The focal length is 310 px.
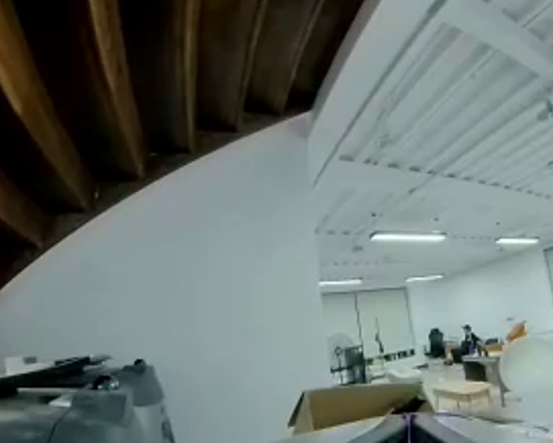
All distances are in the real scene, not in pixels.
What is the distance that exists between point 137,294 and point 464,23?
1908 mm

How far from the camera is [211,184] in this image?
1.683 metres

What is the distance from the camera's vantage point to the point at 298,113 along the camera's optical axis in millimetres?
1874

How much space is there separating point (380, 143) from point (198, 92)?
1.445 metres

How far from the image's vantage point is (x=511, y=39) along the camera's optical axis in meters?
1.117

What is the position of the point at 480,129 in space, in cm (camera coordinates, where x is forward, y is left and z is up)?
(200.5, -150.7, 78.1)

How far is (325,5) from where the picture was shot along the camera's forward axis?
131.8cm

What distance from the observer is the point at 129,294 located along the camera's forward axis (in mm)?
1433

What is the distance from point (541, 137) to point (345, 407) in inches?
100.96

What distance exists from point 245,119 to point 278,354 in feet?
4.107

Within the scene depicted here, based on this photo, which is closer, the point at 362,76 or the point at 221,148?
the point at 362,76

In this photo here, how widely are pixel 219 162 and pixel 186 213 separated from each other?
32.0 centimetres

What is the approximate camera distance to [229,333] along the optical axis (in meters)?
1.494

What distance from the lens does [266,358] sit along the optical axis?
4.926 ft

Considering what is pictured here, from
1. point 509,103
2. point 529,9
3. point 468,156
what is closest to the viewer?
point 529,9

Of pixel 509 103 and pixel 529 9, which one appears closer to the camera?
pixel 529 9

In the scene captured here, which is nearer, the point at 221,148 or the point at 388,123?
the point at 221,148

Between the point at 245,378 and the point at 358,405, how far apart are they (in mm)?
620

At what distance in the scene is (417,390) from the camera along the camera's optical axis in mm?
1073

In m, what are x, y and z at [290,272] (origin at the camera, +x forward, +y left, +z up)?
(1.685, -0.070, -0.272)

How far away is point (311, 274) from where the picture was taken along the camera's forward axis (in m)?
1.719

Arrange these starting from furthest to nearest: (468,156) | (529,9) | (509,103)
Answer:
1. (468,156)
2. (509,103)
3. (529,9)

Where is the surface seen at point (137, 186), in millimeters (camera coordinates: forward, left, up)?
(1557, 664, 169)
